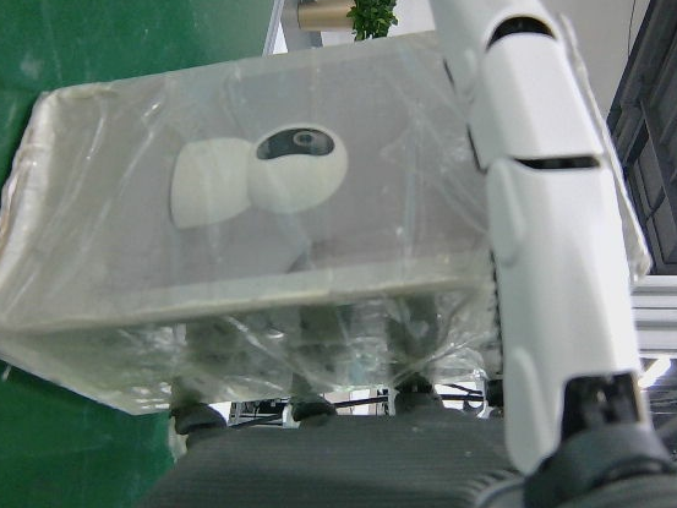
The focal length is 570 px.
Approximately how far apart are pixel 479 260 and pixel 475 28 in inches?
3.00

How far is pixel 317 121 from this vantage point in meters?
0.192

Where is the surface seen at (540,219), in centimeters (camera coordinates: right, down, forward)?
(3.4, -0.6, 9.5)

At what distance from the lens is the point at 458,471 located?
0.115m

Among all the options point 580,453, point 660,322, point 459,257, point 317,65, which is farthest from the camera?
point 660,322

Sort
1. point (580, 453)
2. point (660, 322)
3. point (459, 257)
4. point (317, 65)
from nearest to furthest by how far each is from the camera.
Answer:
point (580, 453), point (459, 257), point (317, 65), point (660, 322)

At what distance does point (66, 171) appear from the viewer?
19.9cm

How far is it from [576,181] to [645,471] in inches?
1.83

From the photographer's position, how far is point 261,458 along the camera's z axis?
0.399 ft

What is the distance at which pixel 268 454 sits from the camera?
0.123m

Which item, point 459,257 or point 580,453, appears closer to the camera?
point 580,453

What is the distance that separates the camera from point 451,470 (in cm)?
11.6

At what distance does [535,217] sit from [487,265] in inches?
2.93

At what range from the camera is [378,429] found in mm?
136

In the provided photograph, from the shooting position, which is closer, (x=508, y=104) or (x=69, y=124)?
(x=508, y=104)

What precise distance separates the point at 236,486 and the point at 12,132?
0.155 m

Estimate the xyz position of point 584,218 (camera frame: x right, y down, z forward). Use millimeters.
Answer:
(41, -6, 93)

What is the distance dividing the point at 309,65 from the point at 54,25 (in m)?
0.106

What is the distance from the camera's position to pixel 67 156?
0.663 feet

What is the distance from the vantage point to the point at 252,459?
0.398 feet

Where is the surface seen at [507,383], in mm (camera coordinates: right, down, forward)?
(29, 22, 97)

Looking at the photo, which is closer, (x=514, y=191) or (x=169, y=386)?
(x=514, y=191)

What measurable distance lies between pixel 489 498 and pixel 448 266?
0.066 metres
